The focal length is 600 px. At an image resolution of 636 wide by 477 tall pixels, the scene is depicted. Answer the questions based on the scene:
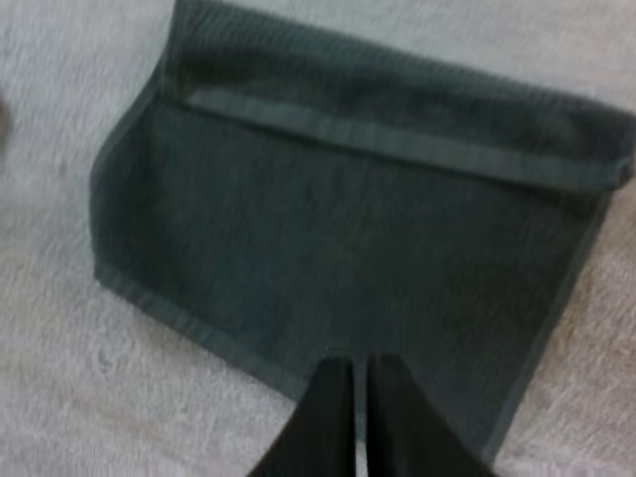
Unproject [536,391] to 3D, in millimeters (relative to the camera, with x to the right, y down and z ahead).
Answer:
(112, 76, 323)

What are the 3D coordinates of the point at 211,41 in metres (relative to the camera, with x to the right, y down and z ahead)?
(-0.072, -0.130, 0.383)

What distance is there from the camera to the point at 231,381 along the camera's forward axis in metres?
0.36

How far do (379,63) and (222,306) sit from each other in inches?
6.81

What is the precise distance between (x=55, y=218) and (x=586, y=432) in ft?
1.12

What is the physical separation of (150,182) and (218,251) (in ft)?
0.21

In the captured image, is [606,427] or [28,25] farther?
[28,25]

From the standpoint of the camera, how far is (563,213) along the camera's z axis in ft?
1.08

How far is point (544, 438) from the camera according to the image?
1.050 feet

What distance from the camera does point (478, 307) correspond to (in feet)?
1.09

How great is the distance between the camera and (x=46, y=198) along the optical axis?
400 millimetres

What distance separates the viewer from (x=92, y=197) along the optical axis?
0.39m

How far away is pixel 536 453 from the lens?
32.0 centimetres

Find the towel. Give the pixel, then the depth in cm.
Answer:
[348, 229], 35.4 cm

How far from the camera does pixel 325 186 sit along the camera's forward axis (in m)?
0.36

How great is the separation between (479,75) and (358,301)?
0.484ft
